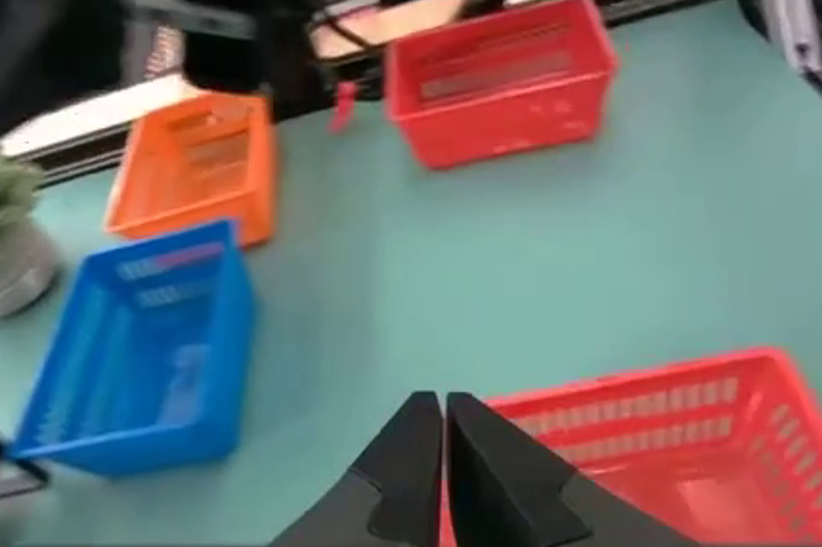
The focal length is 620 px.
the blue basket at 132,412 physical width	119 mm
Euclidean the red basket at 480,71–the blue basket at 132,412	362 mm
